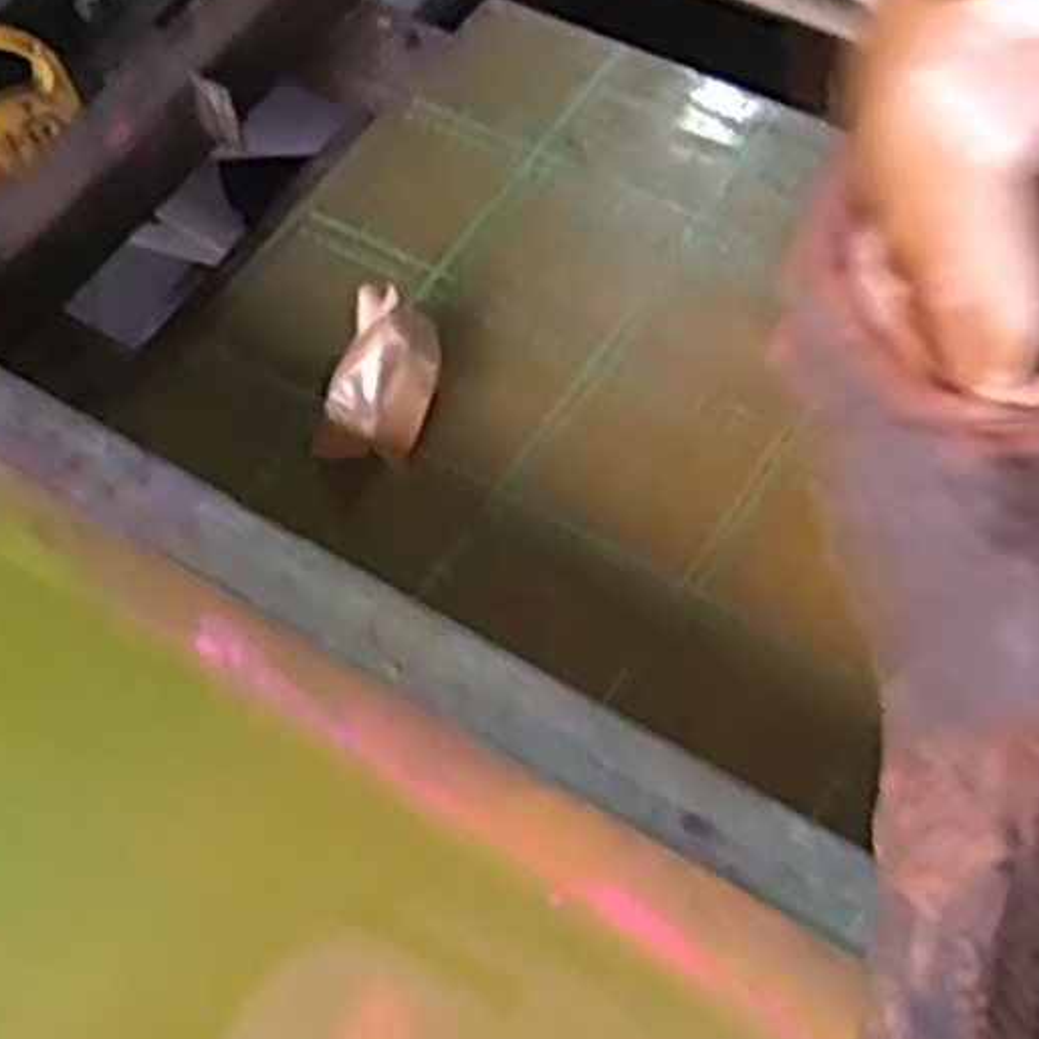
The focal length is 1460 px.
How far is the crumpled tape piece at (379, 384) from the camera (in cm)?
72.5
